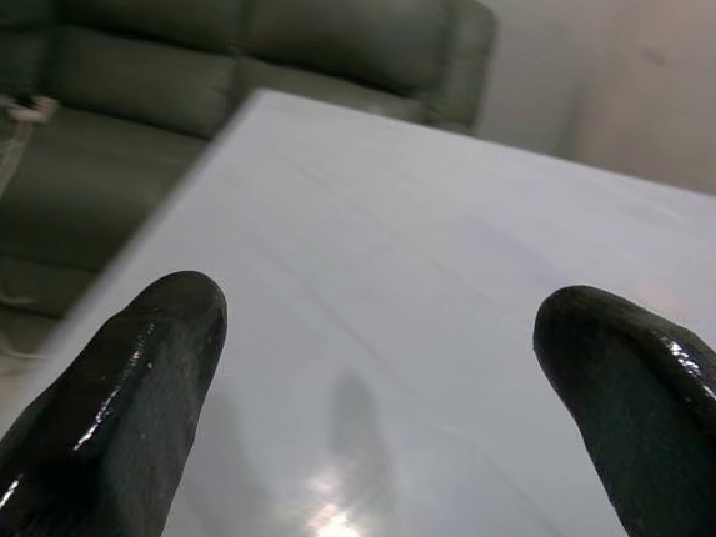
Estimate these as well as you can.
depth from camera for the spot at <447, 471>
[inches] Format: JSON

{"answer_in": 8.3}

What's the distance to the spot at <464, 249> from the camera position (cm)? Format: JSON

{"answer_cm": 41.1}

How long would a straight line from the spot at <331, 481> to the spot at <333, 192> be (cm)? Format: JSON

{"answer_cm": 29.6}

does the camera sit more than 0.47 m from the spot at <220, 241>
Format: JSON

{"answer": false}

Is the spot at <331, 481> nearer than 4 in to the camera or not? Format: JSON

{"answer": false}

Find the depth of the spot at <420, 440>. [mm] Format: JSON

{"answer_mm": 223}

